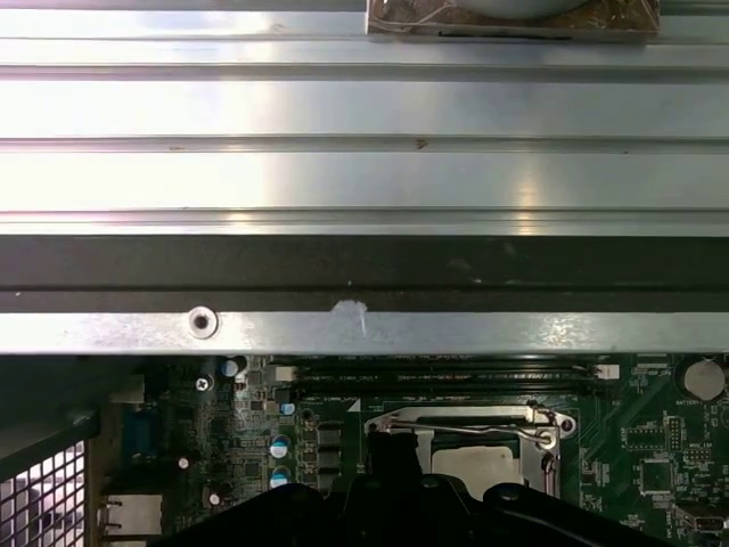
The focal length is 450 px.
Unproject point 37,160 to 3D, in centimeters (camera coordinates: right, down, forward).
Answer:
(-17.5, -6.4, 24.1)

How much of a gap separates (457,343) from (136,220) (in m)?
0.223

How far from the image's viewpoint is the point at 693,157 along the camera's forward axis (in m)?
0.255

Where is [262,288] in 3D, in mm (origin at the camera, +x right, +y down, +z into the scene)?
(-15, 2, 69)

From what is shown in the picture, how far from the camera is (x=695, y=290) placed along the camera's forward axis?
7.1cm

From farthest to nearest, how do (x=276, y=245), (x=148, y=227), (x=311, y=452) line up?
(x=148, y=227) → (x=311, y=452) → (x=276, y=245)

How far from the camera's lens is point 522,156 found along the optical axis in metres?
0.253

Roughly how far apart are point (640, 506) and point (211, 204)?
0.267 meters

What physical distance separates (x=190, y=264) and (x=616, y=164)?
0.850ft

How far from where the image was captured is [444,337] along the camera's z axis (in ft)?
0.231

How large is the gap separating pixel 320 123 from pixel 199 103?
6.7 centimetres

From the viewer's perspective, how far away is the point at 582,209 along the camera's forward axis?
25.1cm

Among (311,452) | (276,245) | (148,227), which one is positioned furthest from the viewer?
(148,227)

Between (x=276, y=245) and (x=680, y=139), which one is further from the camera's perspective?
(x=680, y=139)

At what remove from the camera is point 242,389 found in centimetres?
21.6

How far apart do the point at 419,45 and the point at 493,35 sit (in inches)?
1.65

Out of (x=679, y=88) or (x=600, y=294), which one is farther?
(x=679, y=88)

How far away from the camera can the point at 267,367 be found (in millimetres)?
215

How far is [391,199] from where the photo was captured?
9.79 inches

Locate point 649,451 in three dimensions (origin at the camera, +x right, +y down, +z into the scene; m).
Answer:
(0.142, 0.085, 0.220)

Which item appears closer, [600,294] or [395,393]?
[600,294]

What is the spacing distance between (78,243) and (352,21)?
0.231 metres

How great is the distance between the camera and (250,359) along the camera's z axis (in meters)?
0.217
